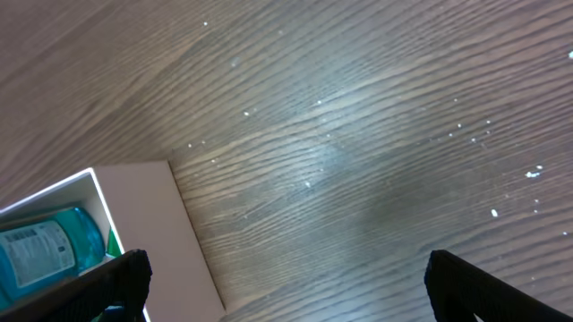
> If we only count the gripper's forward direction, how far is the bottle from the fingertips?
6.4 in
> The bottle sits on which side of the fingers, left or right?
Left
